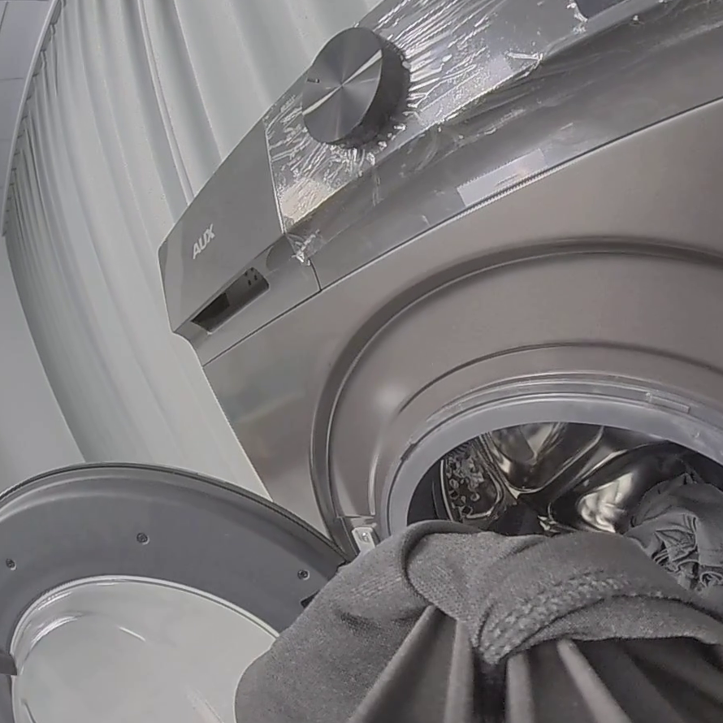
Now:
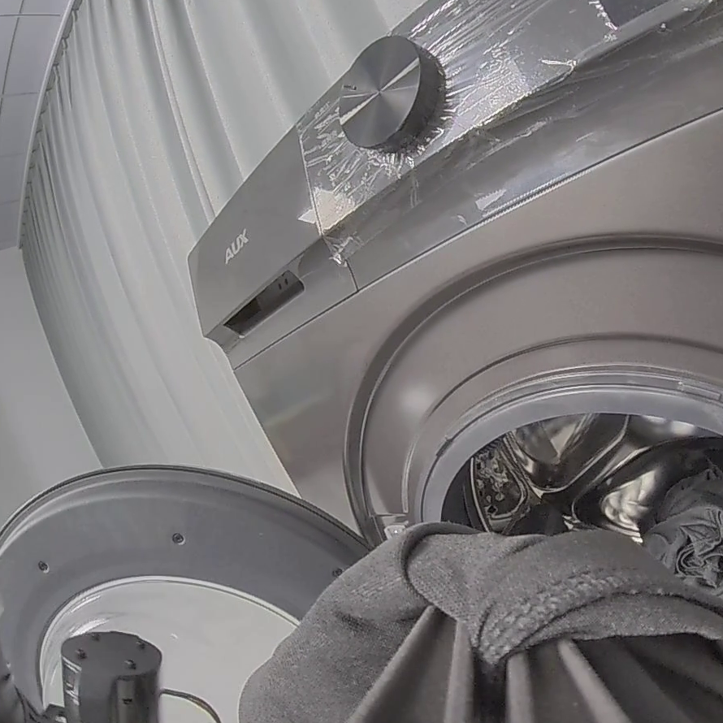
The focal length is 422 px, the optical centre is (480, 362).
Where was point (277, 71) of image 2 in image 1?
[261, 60]
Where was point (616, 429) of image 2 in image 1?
[592, 432]
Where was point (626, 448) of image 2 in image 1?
[603, 451]
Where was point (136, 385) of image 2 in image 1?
[116, 376]
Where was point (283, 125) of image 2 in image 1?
[255, 117]
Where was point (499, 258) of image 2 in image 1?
[462, 260]
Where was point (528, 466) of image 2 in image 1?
[504, 466]
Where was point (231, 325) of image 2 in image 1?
[198, 321]
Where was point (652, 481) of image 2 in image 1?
[629, 483]
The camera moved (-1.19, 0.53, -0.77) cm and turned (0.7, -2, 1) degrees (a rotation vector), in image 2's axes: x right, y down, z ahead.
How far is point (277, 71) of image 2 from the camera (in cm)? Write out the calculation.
In image 1: (261, 60)
Lens distortion: too large to triangulate
Depth by eye ≈ 83.4 cm
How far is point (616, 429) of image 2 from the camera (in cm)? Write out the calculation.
In image 1: (592, 432)
Lens distortion: small
Without the rotation = (592, 432) rotated by (-0.7, 2, -1) degrees = (609, 436)
Disparity in x = 609 - 616 = -7 px, too small to triangulate
Depth by eye ≈ 54.2 cm
